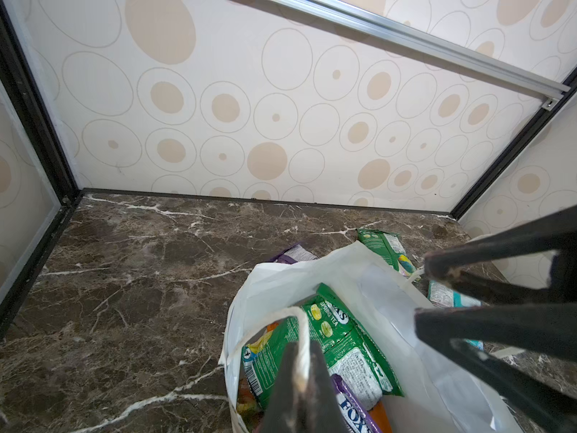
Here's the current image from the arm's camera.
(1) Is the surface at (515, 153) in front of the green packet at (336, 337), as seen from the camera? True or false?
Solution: False.
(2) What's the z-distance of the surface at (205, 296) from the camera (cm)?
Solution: 45.3 centimeters.
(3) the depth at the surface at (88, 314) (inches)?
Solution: 15.4 inches.
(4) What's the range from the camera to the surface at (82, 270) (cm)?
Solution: 43.6 centimeters.
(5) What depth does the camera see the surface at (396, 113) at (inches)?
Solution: 24.0 inches.
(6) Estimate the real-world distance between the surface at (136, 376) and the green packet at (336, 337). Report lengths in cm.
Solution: 29.2 centimeters.
